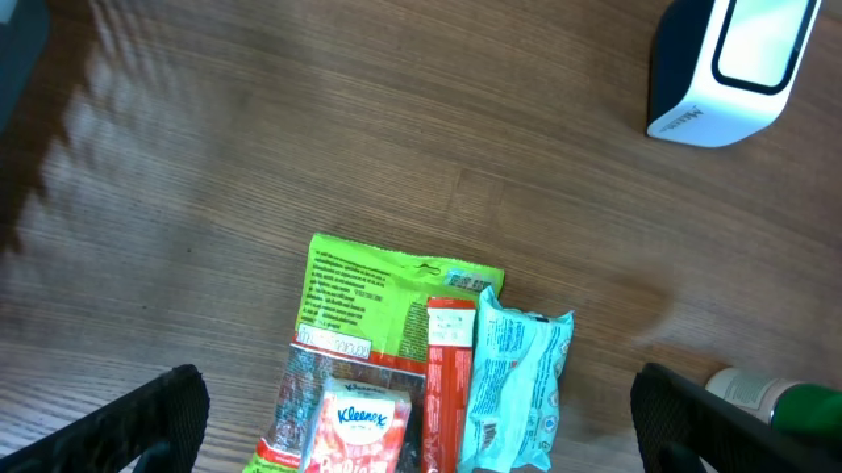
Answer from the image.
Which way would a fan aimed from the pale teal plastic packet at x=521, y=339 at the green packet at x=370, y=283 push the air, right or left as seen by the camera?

Left.

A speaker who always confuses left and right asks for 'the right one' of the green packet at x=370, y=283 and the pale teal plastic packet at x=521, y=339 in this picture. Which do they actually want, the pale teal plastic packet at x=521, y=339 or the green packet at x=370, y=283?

The green packet.

